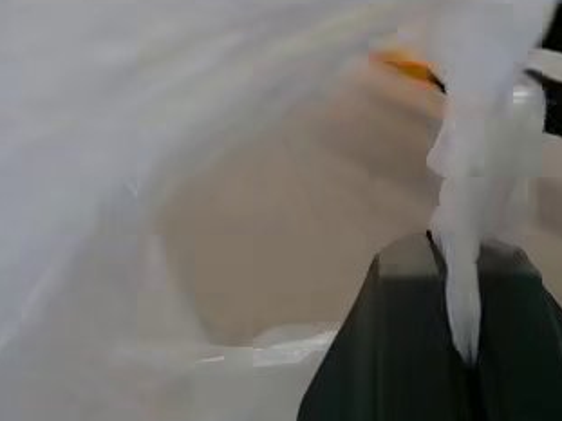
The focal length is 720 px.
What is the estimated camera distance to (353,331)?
7.0 centimetres

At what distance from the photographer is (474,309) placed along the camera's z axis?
0.068 meters

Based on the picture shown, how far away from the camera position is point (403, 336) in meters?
0.066

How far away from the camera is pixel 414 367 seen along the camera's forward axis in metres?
0.064

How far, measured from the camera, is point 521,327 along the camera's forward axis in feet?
0.214

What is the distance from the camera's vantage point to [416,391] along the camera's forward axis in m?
0.062
